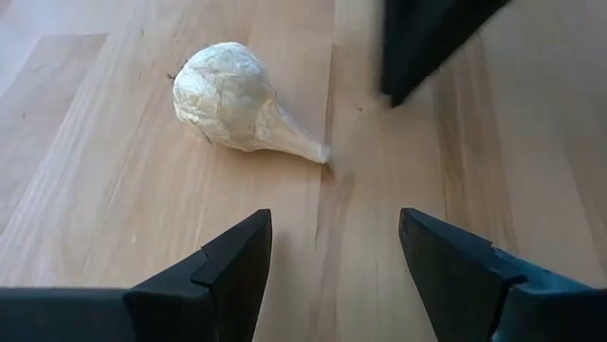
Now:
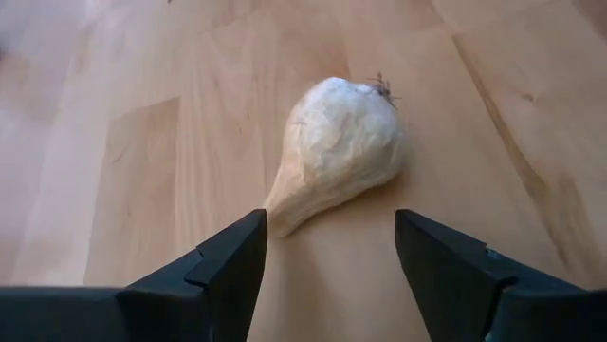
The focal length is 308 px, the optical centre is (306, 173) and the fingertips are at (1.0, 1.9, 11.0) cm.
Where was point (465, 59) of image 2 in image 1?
[332, 65]
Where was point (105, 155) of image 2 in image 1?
[26, 63]
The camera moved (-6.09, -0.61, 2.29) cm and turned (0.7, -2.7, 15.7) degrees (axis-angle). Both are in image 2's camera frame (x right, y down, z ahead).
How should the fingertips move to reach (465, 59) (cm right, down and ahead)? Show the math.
Match in image 1: (332, 65)
Lens distortion: small
Without the rotation = (332, 65) rotated by (-0.7, 2.7, -15.7) degrees = (317, 64)
Shift in x = 317 - 465 = -148 px
Pixels from centre = 317 - 306 = 11 px
Depth = (focal length * move right - pixels from centre * move ahead) / shift = (308 * (-6.09) - 11 * 2.29) / (-148) = (-1875.72 - 25.19) / (-148) = -1900.91 / (-148) = 12.8 cm
Right of the camera = (x - centre x) * depth / focal length = (465 - 306) * 12.8 / 308 = 6.6 cm
Down from the camera = (y - centre y) * depth / focal length = (59 - 173) * 12.8 / 308 = -4.7 cm
From the fingertips = (right, down, depth) - fingertips = (6.6, -4.7, 12.8) - (1.0, 1.9, 11.0) = (5.6, -6.6, 1.8) cm
Is that point where the fingertips would close? no
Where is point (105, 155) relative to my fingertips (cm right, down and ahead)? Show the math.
Match in image 1: (26, 63)
Lens distortion: small
Without the rotation = (26, 63) rotated by (-0.7, 2.7, -15.7) degrees = (34, 146)
Shift in x = 34 - 105 = -71 px
Pixels from centre = 34 - 306 = -272 px
Depth = (focal length * move right - pixels from centre * move ahead) / shift = (308 * (-6.09) - (-272) * 2.29) / (-71) = (-1875.72 - (-622.88)) / (-71) = -1252.84 / (-71) = 17.6 cm
Right of the camera = (x - centre x) * depth / focal length = (105 - 306) * 17.6 / 308 = -11.5 cm
Down from the camera = (y - centre y) * depth / focal length = (155 - 173) * 17.6 / 308 = -1.0 cm
From the fingertips = (right, down, depth) - fingertips = (-11.5, -1.0, 17.6) - (1.0, 1.9, 11.0) = (-12.5, -2.9, 6.6) cm
Is that point where the fingertips would close? no
